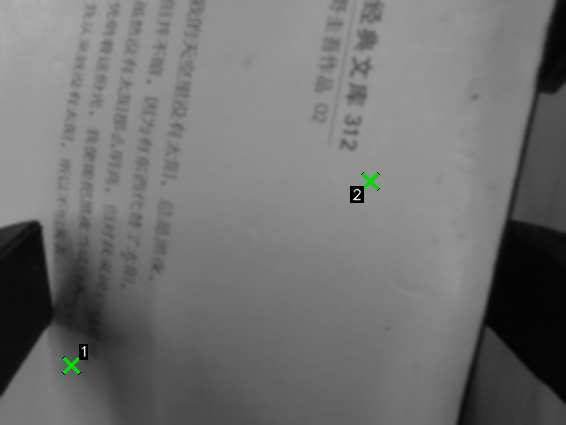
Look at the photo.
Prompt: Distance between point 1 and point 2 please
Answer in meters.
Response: 0.064 m

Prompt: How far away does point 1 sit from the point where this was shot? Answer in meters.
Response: 0.081 m

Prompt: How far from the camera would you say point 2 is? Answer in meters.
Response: 0.064 m

